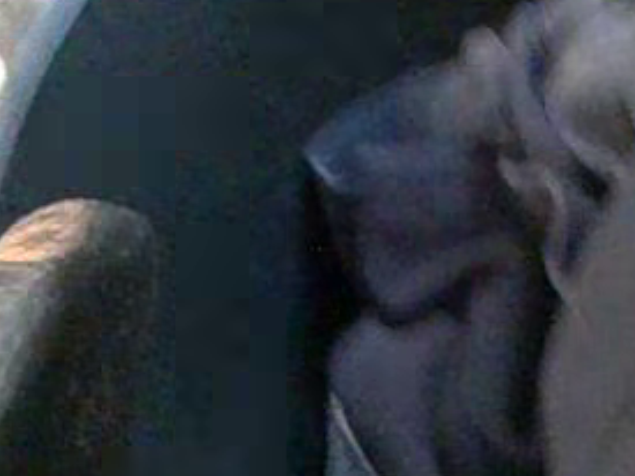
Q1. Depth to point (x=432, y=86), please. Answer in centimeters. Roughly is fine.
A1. Point (x=432, y=86) sits about 28 cm away.

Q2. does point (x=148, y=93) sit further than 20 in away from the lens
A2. No.

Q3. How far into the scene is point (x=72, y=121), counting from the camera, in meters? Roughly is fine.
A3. Its depth is about 0.23 m.

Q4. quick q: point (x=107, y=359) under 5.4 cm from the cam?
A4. No.

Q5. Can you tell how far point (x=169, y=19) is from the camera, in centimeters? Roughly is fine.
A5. I'd estimate 25 cm.

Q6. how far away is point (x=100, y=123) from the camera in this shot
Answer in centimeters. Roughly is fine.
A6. Around 24 cm.

